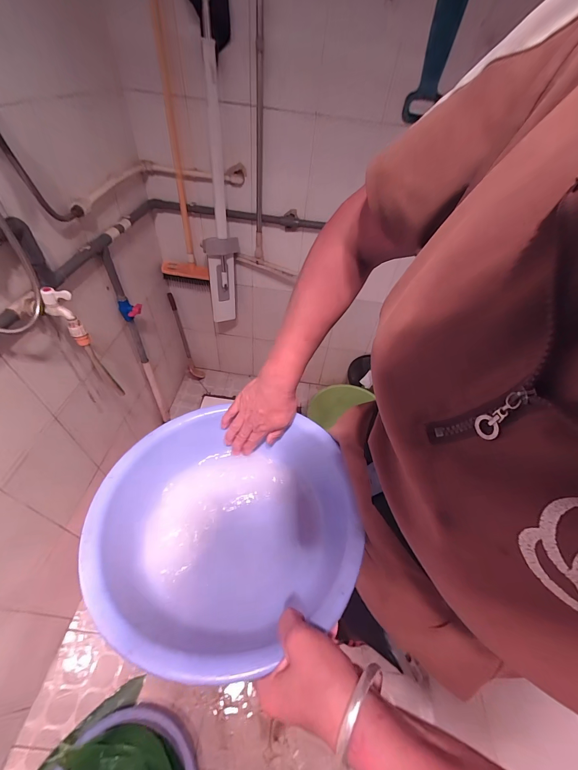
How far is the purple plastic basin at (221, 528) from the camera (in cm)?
40.3
